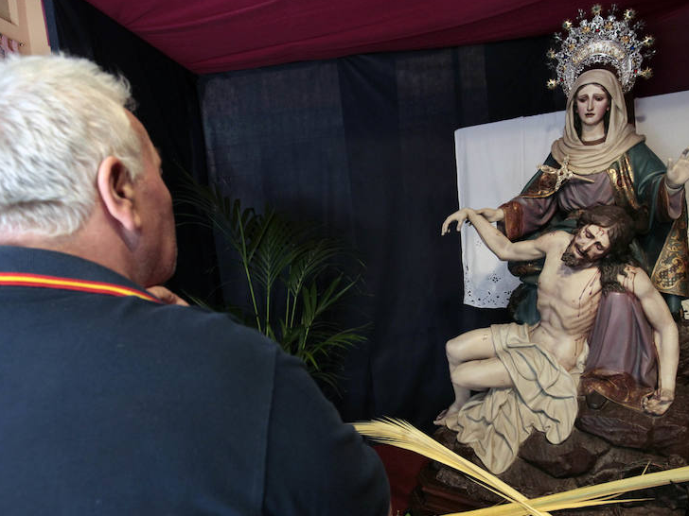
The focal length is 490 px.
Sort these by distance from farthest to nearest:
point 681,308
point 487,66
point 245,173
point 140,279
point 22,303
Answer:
point 245,173
point 487,66
point 681,308
point 140,279
point 22,303

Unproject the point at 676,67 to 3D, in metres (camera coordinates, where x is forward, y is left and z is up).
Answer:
(2.46, -1.68, 0.97)

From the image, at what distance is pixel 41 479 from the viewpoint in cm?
52

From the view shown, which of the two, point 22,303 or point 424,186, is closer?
point 22,303

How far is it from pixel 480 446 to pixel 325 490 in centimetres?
174

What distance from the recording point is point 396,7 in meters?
2.40

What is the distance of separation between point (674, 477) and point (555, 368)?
537 millimetres

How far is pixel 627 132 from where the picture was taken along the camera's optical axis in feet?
6.78

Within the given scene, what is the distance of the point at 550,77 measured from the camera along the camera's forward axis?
276cm

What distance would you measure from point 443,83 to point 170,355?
2790 millimetres

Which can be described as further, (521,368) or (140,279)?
(521,368)

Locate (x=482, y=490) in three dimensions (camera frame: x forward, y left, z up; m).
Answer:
(2.05, -0.58, -0.98)

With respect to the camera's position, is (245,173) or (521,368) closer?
(521,368)

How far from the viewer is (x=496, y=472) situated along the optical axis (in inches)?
79.4

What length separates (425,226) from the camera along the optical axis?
123 inches

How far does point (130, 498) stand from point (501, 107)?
2.84 m

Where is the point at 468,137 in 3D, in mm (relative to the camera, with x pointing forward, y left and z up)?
(2851, -718, 701)

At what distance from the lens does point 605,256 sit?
1958 mm

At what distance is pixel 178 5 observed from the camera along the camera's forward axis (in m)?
2.31

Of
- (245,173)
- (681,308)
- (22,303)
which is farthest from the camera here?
(245,173)

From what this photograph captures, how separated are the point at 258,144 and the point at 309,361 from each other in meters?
1.48

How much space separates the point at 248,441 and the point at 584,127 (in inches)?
82.9

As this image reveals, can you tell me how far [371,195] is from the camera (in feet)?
10.4
